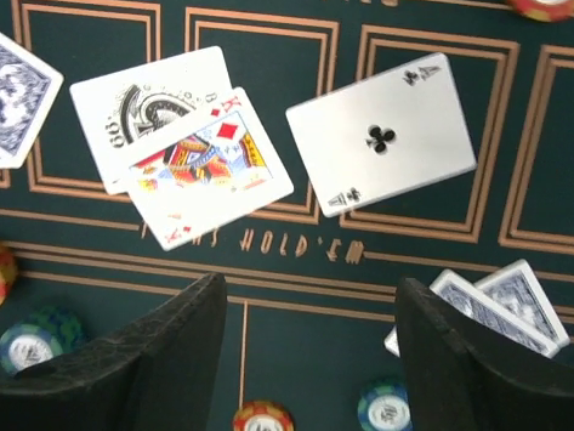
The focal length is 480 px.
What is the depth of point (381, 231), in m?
0.275
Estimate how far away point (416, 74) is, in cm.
24.6
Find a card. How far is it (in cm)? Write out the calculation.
Position in the image: (386, 136)
Edges: (304, 164), (460, 109)
Size in the image = sqrt((460 - 304)**2 + (164 - 109)**2) = 165 px
Physical size ~ 8.8 cm
Depth = focal length * physical size / size in the image = 480 * 8.8 / 165 = 25.6 cm
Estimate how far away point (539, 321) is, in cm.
28.6
